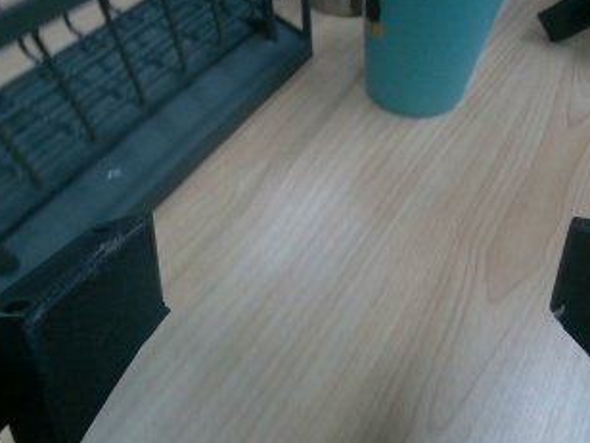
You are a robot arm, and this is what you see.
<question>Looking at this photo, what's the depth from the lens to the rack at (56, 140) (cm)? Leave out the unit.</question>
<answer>19.2</answer>
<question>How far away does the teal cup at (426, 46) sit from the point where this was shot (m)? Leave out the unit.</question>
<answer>0.198</answer>
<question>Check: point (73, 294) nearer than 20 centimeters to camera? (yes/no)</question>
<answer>yes</answer>
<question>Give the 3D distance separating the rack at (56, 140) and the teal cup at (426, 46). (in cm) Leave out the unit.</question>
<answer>17.8</answer>
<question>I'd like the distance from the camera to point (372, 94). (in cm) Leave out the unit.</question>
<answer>24.2</answer>
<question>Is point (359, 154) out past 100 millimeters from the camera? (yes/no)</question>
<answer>yes</answer>
